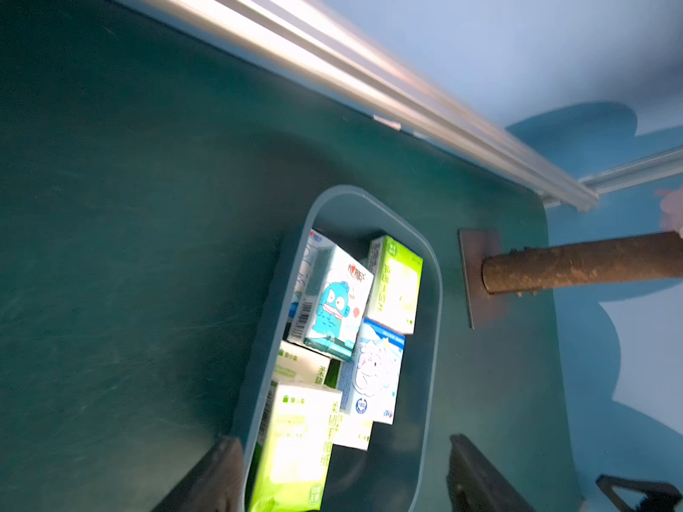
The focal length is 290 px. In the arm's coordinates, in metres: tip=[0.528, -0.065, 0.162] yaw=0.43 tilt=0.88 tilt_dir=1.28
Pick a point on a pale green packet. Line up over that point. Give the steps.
Pale green packet: at (301, 413)
Where the gripper would land: (221, 371)
Offset right in the picture: about 0.038 m
Offset up in the picture: about -0.023 m
Picture right, in the arm's axes = (cos(yaw), sin(yaw)) = (cos(0.43), sin(0.43)) = (0.909, 0.417)
Picture up, in the arm's axes = (-sin(yaw), cos(yaw)) = (-0.417, 0.909)
Move = offset right * picture right + offset up * picture up = 0.038 * (0.909, 0.417) + (-0.023) * (-0.417, 0.909) = (0.044, -0.005) m
New position = tip + move = (0.528, -0.065) + (0.044, -0.005) = (0.572, -0.070) m
Distance to move = sqrt(0.044^2 + (-0.005)^2) = 0.044 m
Already lined up (within 0.02 m)? 0.044 >= 0.02, so no
